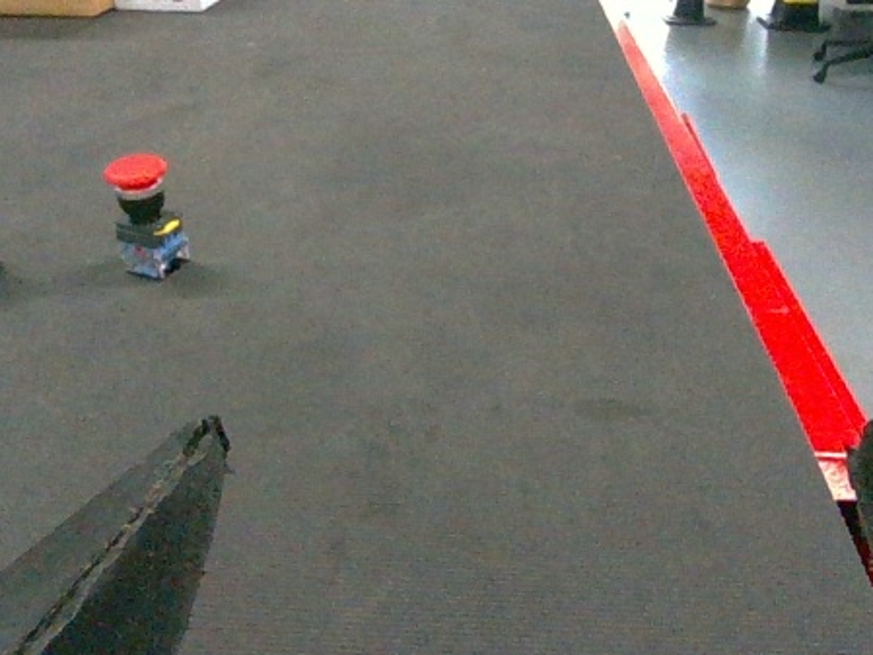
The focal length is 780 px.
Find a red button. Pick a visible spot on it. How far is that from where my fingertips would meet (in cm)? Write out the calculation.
Where the fingertips would meet: at (533, 439), depth ≈ 10.1 cm
Red button: at (131, 173), depth ≈ 50.2 cm
Ahead = object depth − fingertip depth = 50.2 − 10.1 = 40.1 cm
Right of the fingertips ≈ -22.3 cm
Down from the fingertips ≈ -8.0 cm
Total distance = √(ahead² + right² + down²) = √(40.1² + (-22.3)² + (-8.0)²) = 46.6 cm
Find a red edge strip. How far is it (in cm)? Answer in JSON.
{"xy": [823, 401], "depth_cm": 44.0}
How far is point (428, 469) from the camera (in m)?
0.389
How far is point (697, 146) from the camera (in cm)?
75.9
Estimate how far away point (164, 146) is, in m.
0.740
